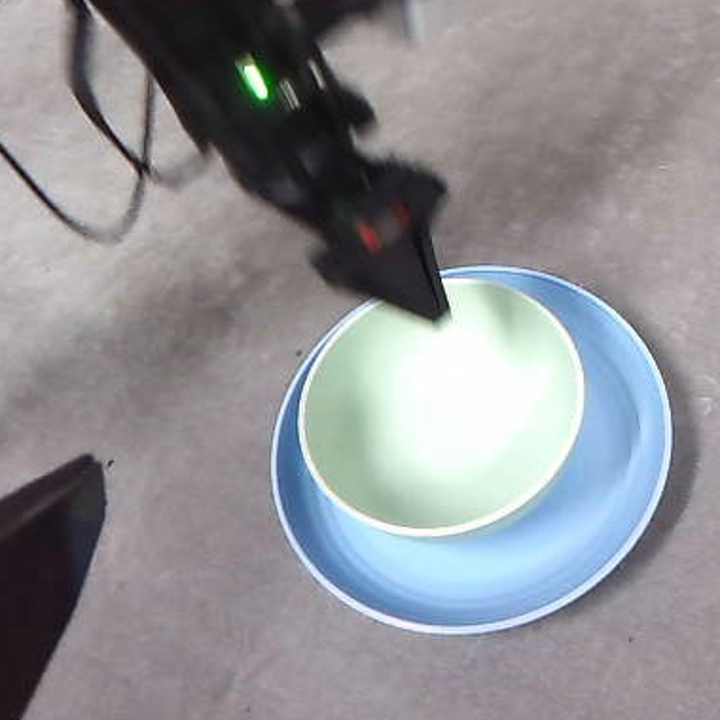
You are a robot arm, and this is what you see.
Measured at the fingertips, my distance to the bowl seen at (x=440, y=404) is 12.9 inches.
To grasp the plate seen at (x=612, y=468), the jaws have to slide right.
Measured along the approach axis, the fingertips are short of the plate seen at (x=612, y=468) by 10.0 inches.
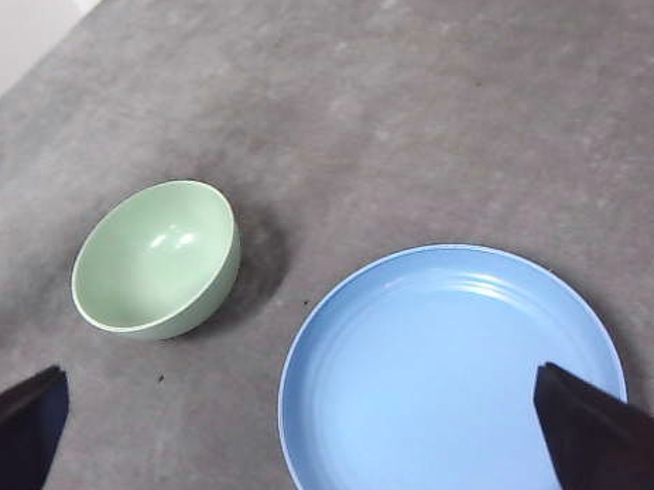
Measured at the fingertips, my distance to the plate seen at (x=451, y=404) is 11.6 inches.
To grasp the bowl seen at (x=156, y=260), the jaws have to slide left.
Measured along the approach axis, the fingertips are short of the bowl seen at (x=156, y=260) by 15.4 inches.
